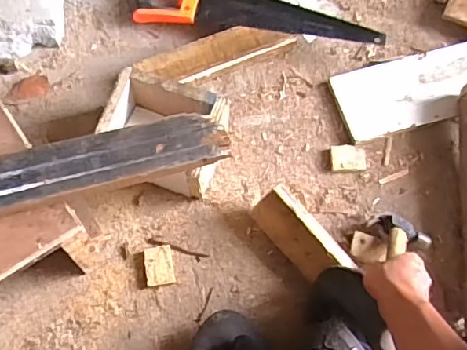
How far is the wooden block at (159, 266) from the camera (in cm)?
73.3
